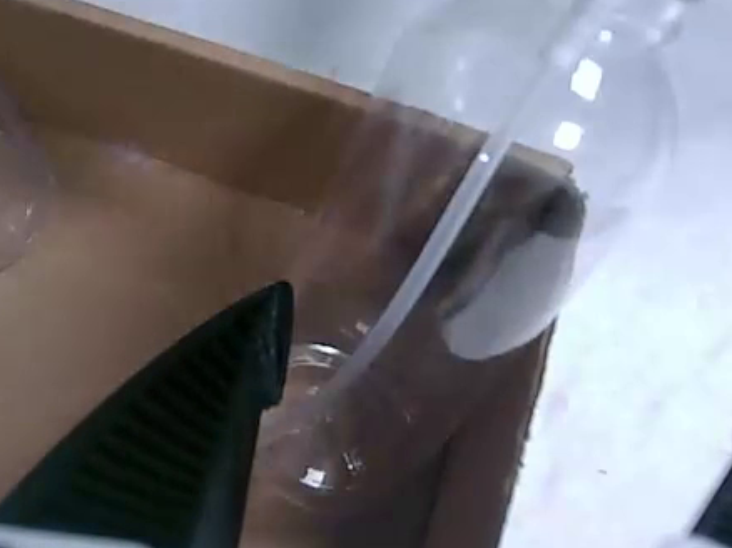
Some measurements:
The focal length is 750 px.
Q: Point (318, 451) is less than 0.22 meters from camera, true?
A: yes
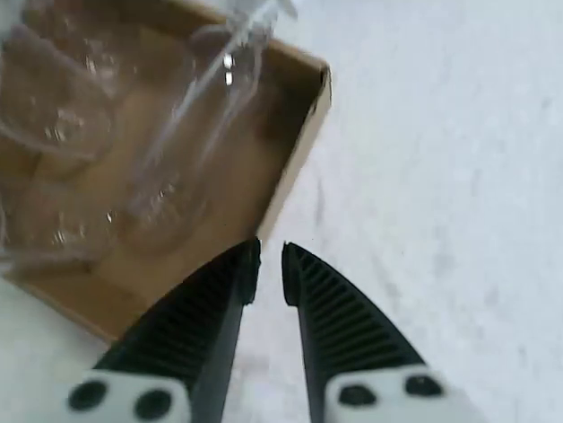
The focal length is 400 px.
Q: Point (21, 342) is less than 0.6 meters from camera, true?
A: yes
